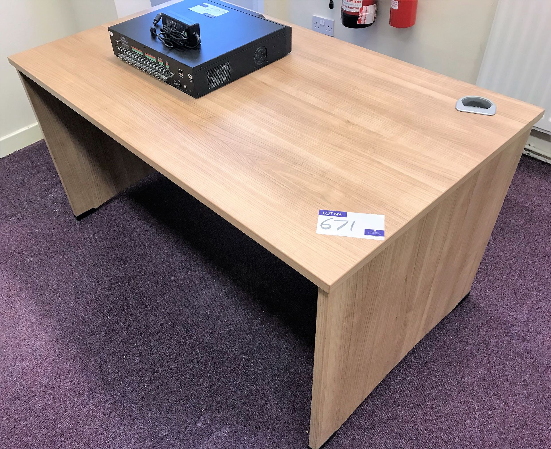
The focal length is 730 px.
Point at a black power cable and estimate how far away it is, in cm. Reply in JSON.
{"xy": [173, 36], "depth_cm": 241.0}
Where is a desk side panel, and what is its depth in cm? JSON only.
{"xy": [82, 152], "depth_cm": 307.8}
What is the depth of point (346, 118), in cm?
227.3
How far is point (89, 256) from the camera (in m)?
3.012
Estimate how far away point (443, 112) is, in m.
2.274
